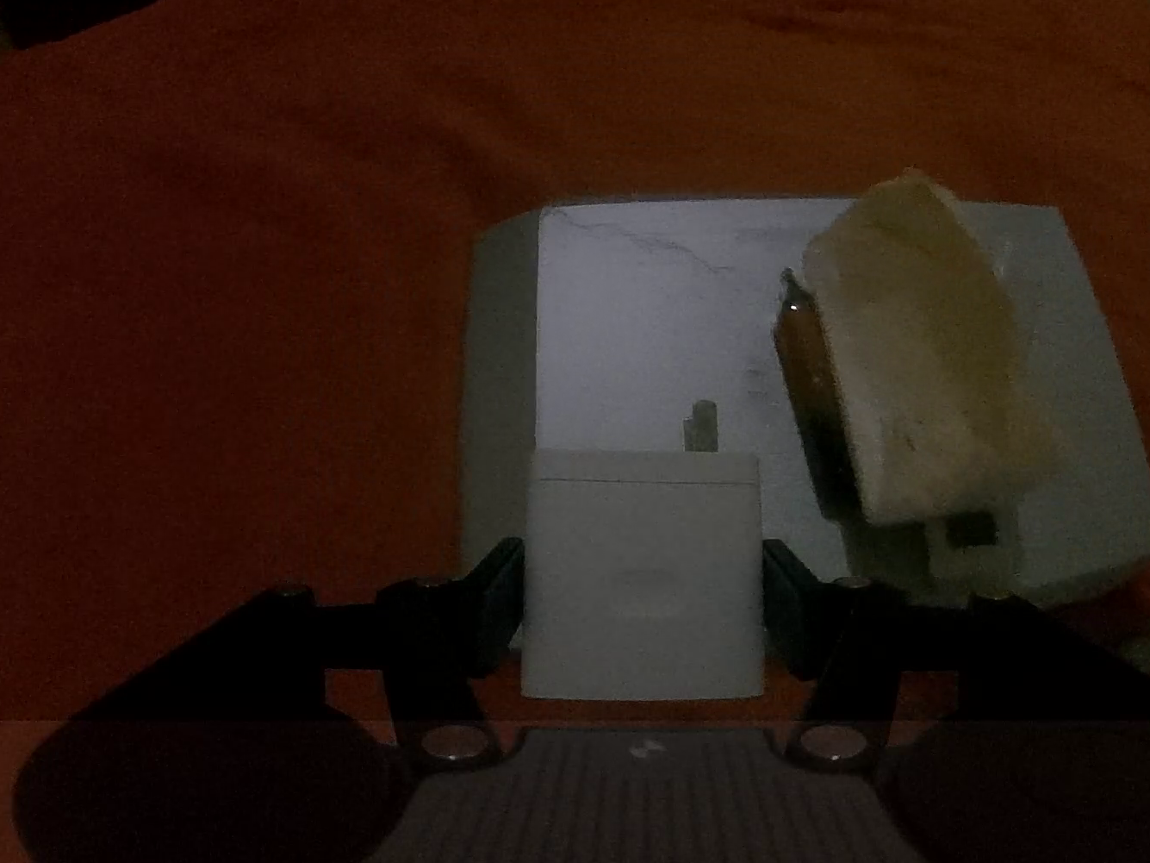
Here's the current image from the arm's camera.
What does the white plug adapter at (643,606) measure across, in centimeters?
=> The width of the white plug adapter at (643,606) is 4.9 cm.
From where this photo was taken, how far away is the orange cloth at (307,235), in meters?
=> The estimated depth of the orange cloth at (307,235) from the camera is 0.346 m.
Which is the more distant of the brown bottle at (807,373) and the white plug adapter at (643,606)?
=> Between the brown bottle at (807,373) and the white plug adapter at (643,606), the object deeper in the scene is the brown bottle.
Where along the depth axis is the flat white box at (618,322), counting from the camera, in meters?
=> Looking through the camera, the flat white box at (618,322) is about 0.320 m away.
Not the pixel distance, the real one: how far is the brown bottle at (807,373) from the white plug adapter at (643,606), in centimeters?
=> The vector from the brown bottle at (807,373) to the white plug adapter at (643,606) has a length of 19.5 cm.
